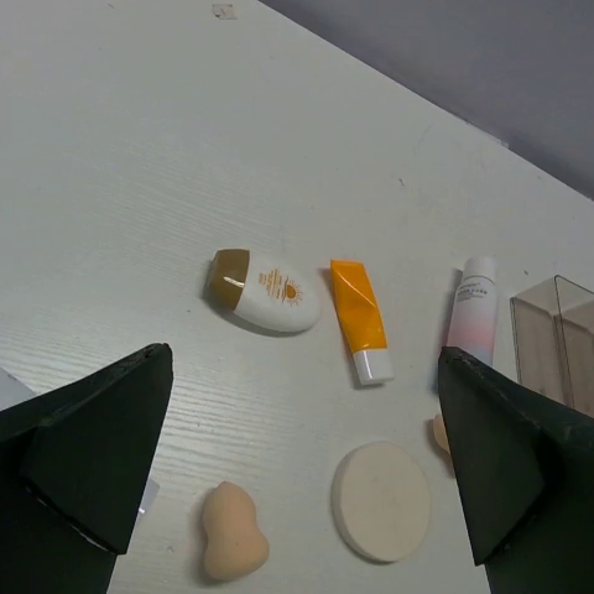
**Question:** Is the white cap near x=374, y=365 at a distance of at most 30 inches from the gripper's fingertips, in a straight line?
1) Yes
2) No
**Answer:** 1

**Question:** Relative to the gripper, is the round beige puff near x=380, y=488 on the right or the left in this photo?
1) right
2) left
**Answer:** 1

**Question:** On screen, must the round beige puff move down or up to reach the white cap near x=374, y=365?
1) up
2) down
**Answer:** 1

